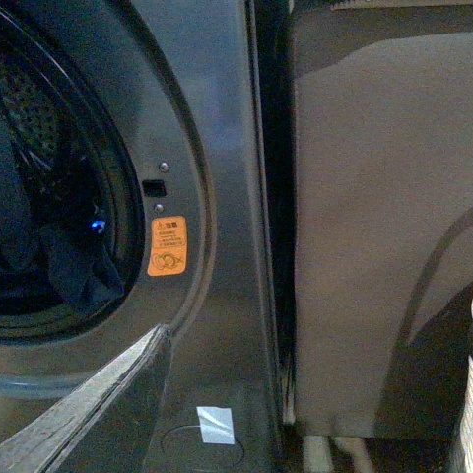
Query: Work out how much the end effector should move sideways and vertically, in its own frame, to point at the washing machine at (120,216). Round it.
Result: It's 6 inches to the left and 3 inches down in the gripper's frame.
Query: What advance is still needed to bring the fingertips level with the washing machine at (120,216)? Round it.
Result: 9 inches along the approach axis.
